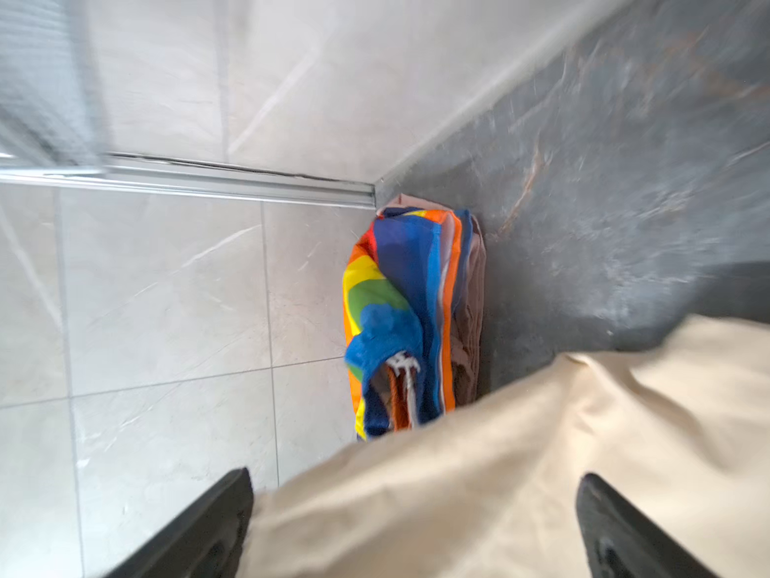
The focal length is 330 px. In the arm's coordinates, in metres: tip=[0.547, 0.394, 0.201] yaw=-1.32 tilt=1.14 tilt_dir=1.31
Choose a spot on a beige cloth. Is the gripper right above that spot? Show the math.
Beige cloth: at (746, 429)
Spot straight below the gripper: (687, 399)
Error right in the picture ≈ 0.021 m
Error up in the picture ≈ -0.006 m
Picture right, in the arm's axes = (cos(yaw), sin(yaw)) = (cos(-1.32), sin(-1.32)) = (0.248, -0.969)
Picture up, in the arm's axes = (-sin(yaw), cos(yaw)) = (0.969, 0.248)
Move = error right × picture right + error up × picture up = 0.021 × (0.248, -0.969) + (-0.006) × (0.969, 0.248) = (-0.001, -0.022) m
Goal = tip + move = (0.547, 0.394) + (-0.001, -0.022) = (0.546, 0.372) m
Distance to move = √((-0.001)² + (-0.022)²) = 0.022 m
Lined up (within 0.02 m)? 0.022 ≥ 0.02, so no
